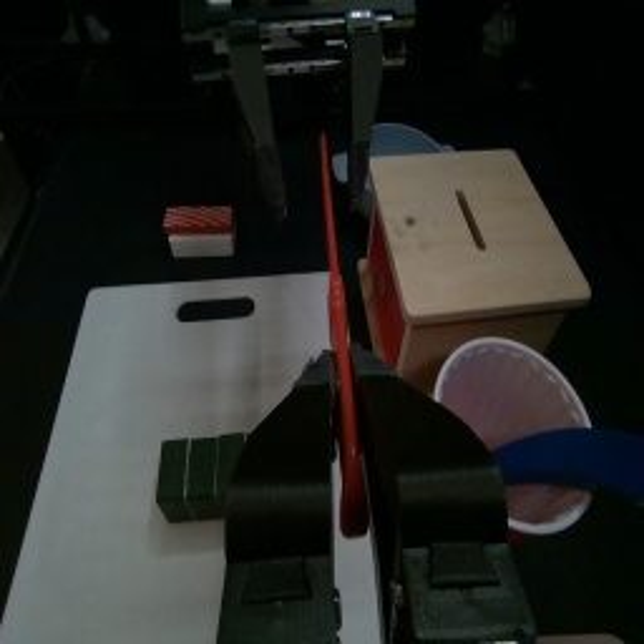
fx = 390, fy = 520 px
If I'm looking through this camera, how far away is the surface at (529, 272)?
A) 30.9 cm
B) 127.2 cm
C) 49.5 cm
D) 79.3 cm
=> A) 30.9 cm
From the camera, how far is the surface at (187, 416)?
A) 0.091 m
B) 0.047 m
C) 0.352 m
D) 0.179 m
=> C) 0.352 m
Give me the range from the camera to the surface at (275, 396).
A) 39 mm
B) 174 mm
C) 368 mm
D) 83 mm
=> C) 368 mm
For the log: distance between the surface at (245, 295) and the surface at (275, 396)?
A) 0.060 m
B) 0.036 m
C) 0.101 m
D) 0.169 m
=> C) 0.101 m
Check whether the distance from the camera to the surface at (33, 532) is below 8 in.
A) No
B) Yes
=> A) No
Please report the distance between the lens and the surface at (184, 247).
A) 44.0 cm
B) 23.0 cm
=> A) 44.0 cm
